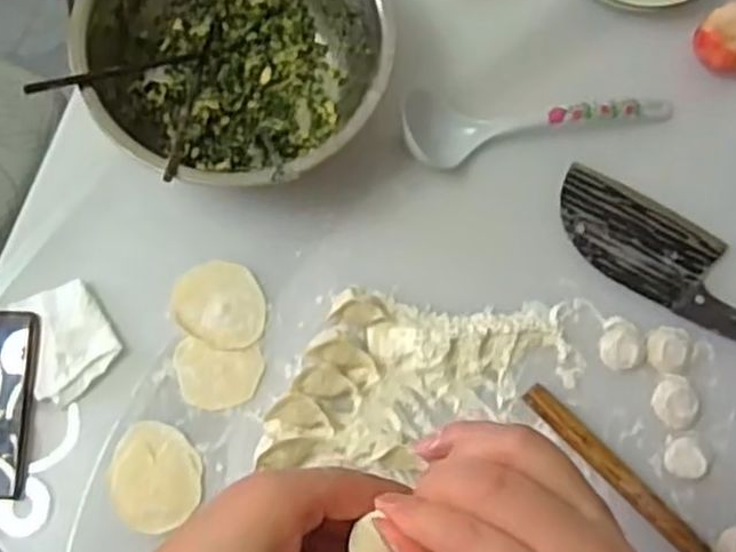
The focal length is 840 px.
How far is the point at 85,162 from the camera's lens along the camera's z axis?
775 mm

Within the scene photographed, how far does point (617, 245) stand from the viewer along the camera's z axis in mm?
783

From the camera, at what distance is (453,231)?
78.6 centimetres

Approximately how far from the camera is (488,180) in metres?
0.797

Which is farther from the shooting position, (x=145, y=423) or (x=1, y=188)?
(x=1, y=188)

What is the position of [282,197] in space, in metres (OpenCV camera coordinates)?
(-0.080, -0.073, 0.782)

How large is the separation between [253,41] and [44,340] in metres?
0.338

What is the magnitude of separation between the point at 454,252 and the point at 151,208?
0.921ft

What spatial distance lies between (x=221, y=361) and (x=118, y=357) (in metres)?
0.092

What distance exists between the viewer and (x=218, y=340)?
74.1 centimetres

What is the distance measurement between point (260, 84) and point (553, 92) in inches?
10.82

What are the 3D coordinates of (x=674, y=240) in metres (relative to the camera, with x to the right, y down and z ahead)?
(0.281, -0.032, 0.791)

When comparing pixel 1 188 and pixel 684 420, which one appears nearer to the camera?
pixel 684 420

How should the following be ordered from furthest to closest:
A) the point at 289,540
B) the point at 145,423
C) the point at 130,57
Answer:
1. the point at 130,57
2. the point at 145,423
3. the point at 289,540

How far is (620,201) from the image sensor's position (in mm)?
801

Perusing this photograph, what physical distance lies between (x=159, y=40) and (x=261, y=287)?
0.877ft

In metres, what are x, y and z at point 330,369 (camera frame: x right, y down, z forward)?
(-0.032, 0.081, 0.719)

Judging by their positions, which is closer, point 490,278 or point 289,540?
point 289,540

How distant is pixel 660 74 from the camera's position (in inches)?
33.04

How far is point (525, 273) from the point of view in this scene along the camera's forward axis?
0.777 meters

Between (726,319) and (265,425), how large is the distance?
1.360 feet

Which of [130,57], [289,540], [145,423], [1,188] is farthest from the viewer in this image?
[1,188]

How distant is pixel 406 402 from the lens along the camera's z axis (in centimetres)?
73.5
